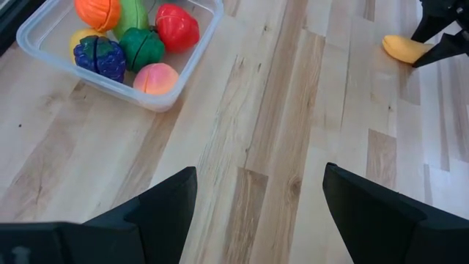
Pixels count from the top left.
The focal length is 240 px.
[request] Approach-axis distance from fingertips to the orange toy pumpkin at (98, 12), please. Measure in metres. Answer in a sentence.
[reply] Along where the gripper points, the separation between its tips and the orange toy pumpkin at (98, 12) is 0.191 m.
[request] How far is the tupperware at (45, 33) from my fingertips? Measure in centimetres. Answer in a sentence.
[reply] Distance from the claw tips to the tupperware at (45, 33) is estimated at 28.4 cm.
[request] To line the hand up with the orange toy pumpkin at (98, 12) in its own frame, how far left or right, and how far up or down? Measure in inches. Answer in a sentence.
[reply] In gripper coordinates, pointing the fingers straight at the orange toy pumpkin at (98, 12) calls for a shift of 6.4 in left and 3.7 in up.
